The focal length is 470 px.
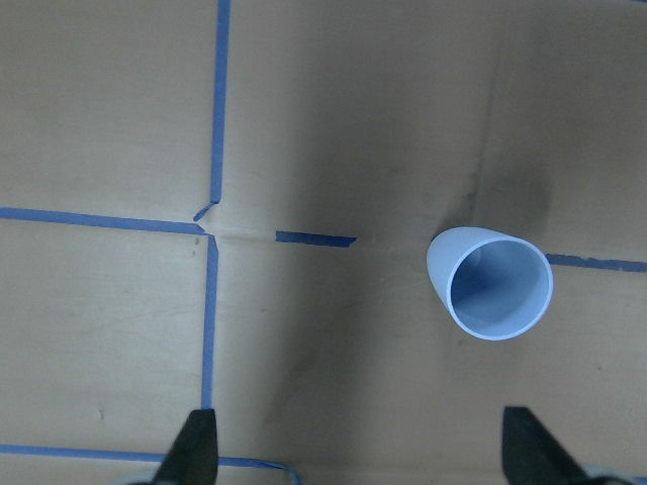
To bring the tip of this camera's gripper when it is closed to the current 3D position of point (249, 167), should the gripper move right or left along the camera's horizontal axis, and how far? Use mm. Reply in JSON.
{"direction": "left", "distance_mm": 82}

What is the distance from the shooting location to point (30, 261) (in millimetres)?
426

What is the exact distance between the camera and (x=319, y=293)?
0.446 meters

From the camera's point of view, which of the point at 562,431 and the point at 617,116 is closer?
the point at 617,116

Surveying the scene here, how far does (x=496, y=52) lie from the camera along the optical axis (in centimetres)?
40.5

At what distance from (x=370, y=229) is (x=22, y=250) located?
0.317 metres

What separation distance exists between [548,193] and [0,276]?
1.677 feet

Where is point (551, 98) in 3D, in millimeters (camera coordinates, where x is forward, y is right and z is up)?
(416, 199, 128)

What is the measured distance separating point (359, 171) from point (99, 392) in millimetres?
331

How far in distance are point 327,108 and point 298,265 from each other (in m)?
0.144

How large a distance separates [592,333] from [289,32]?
1.338 ft

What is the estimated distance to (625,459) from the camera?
0.503 m

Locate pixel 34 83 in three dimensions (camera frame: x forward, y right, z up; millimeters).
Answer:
(393, -247, 134)

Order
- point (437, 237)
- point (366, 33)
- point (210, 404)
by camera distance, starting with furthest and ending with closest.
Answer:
point (210, 404)
point (437, 237)
point (366, 33)

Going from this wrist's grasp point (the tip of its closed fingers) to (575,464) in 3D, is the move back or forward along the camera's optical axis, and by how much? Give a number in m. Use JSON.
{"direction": "back", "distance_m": 0.048}

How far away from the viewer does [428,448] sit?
488 mm

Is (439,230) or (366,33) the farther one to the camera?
(439,230)

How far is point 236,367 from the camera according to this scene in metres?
0.458

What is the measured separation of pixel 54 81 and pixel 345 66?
0.247 m

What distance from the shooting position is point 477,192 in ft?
1.414

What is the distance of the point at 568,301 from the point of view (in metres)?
0.459

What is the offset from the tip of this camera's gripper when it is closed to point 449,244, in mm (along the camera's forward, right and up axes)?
(221, 87, 57)

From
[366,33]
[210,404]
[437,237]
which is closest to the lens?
[366,33]

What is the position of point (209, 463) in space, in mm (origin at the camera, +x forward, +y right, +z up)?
(136, -34, -64)

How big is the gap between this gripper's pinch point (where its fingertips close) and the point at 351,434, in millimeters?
349

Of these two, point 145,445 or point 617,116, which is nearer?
point 617,116

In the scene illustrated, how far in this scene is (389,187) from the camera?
1.399 feet
